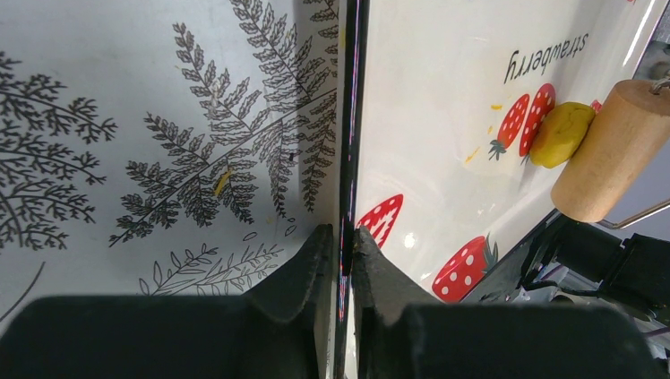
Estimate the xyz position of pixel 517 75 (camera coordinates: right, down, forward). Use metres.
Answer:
(0.097, -0.061, 0.200)

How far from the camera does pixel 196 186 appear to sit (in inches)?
4.06

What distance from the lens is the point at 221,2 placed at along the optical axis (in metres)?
0.086

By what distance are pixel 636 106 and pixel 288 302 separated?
0.779ft

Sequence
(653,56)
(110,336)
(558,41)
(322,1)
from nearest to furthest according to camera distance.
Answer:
(110,336), (322,1), (558,41), (653,56)

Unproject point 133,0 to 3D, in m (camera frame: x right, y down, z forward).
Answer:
(-0.039, -0.037, 0.074)

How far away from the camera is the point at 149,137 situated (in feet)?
0.291

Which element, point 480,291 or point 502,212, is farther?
point 480,291

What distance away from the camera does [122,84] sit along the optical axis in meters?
0.080

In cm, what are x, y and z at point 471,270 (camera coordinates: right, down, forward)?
(10.6, 6.3, 29.7)

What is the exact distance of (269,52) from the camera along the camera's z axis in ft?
0.325

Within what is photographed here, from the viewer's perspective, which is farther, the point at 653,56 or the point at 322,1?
the point at 653,56

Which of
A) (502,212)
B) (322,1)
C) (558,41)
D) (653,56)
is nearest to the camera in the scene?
(322,1)

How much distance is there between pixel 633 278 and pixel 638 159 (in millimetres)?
255

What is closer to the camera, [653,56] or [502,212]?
[502,212]

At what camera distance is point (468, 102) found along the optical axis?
0.584 ft

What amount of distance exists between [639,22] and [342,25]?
0.345 metres

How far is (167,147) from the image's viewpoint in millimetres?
93

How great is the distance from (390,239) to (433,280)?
0.272 ft

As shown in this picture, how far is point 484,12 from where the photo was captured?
0.153 meters

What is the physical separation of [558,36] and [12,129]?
24.8cm

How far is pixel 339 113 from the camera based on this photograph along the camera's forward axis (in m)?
0.123

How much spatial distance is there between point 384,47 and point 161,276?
0.318 feet
